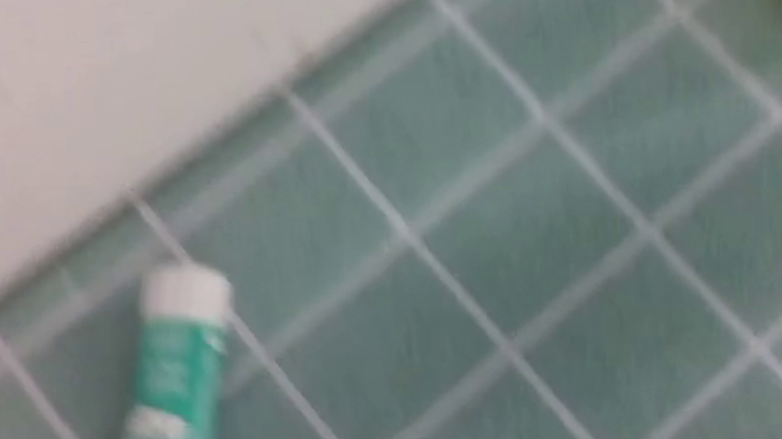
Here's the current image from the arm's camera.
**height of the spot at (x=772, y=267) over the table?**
Around 0.0 cm

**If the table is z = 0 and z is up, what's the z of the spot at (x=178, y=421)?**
Around 1.7 cm

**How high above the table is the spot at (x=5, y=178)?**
Around 3.3 cm

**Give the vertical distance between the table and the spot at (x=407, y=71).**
Around 0.0 cm

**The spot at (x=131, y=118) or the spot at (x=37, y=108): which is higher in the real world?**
The spot at (x=37, y=108)

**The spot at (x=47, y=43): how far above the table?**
Around 6.7 cm

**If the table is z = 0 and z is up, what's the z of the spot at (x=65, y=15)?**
Around 7.1 cm

